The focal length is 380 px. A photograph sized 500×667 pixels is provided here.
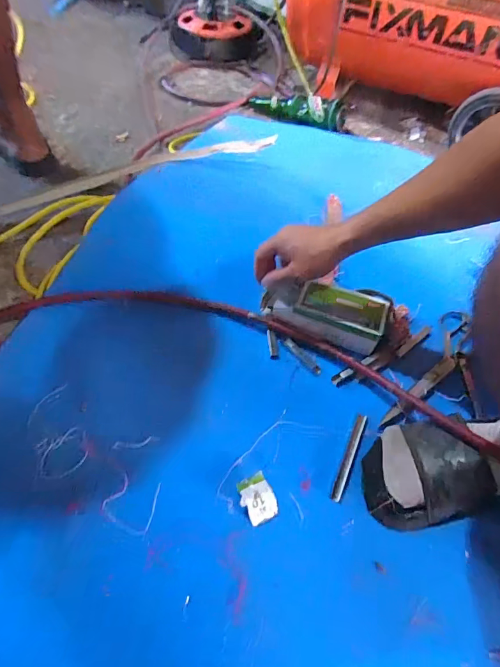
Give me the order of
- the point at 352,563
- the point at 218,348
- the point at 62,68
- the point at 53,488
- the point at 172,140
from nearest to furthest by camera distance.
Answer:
the point at 352,563
the point at 53,488
the point at 218,348
the point at 172,140
the point at 62,68

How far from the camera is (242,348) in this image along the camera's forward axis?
52.1 cm

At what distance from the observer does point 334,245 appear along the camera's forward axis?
43.1 cm

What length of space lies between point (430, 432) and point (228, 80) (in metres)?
1.044

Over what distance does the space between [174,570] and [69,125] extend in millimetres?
912

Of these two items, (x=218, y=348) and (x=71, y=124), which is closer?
(x=218, y=348)

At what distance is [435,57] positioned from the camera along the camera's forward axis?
2.521 ft

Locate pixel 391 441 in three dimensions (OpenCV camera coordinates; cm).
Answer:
(16.0, 12.2, 42.0)

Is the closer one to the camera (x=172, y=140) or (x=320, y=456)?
(x=320, y=456)

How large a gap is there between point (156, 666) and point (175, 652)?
0.056 feet

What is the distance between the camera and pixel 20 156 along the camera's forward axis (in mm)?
745

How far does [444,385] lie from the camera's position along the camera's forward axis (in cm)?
49.0

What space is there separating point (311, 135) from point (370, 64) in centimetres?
21.4

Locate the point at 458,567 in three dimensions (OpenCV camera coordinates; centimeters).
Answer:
(21.0, 23.5, 36.7)

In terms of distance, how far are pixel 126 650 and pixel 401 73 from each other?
108.6 cm

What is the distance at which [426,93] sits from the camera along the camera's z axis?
0.894m

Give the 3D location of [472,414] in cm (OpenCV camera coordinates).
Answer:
(27.5, 10.0, 45.4)

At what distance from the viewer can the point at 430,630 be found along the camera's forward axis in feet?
1.115

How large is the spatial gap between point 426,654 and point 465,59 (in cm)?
97.1

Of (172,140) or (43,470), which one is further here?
(172,140)

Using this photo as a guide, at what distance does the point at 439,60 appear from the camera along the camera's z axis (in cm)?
77.4

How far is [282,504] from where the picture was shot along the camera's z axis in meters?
0.398

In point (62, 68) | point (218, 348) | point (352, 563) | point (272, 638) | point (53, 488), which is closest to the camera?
point (272, 638)
